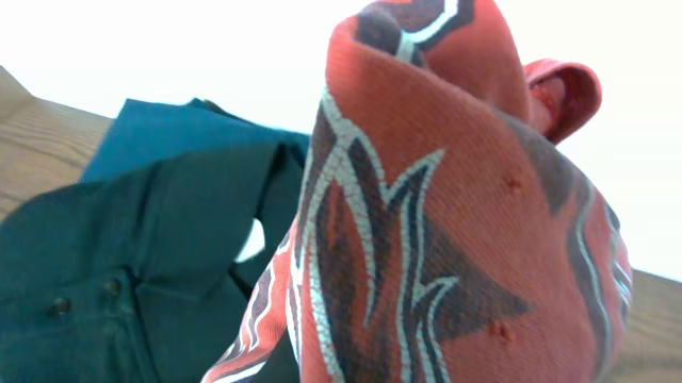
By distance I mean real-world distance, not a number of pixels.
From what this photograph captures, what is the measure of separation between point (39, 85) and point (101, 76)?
0.483ft

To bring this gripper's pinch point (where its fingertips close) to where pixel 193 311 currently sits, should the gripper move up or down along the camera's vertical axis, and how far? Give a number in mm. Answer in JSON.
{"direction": "down", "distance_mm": 38}

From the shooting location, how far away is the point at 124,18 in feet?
0.947

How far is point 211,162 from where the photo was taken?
24.2cm

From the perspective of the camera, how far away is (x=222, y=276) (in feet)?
0.706

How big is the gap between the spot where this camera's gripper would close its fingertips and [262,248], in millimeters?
143

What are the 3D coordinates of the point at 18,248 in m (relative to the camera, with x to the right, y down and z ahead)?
(-0.216, 0.037, 0.227)

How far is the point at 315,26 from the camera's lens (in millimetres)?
231

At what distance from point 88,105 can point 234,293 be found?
15.72 inches

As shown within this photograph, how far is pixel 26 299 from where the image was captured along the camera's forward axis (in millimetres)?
217

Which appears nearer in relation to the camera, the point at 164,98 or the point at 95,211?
the point at 95,211

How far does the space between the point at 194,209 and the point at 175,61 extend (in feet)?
0.544

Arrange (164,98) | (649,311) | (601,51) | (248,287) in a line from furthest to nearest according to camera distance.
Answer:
(164,98), (649,311), (248,287), (601,51)

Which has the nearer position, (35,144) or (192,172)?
(192,172)

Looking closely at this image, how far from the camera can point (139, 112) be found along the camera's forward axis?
12.71 inches

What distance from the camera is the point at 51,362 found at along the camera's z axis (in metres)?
0.201

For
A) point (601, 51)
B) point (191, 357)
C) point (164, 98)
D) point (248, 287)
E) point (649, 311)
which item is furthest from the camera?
point (164, 98)

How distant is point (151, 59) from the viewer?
1.058 feet

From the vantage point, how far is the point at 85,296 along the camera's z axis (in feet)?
0.702

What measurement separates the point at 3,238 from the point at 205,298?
149 millimetres

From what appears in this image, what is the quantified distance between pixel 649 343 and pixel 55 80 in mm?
676

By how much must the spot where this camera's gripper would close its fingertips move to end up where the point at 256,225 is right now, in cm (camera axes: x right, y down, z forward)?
(-5.8, -1.2, 13.8)

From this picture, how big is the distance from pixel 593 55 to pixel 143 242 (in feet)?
0.918

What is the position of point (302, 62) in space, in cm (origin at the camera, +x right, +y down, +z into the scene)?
(-3.2, -9.9, 26.2)

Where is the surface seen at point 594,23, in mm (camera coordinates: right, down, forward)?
(119, -80, 163)

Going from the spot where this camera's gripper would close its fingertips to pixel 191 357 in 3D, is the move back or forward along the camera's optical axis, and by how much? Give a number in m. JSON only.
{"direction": "forward", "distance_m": 0.098}

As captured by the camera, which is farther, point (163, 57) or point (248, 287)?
point (163, 57)
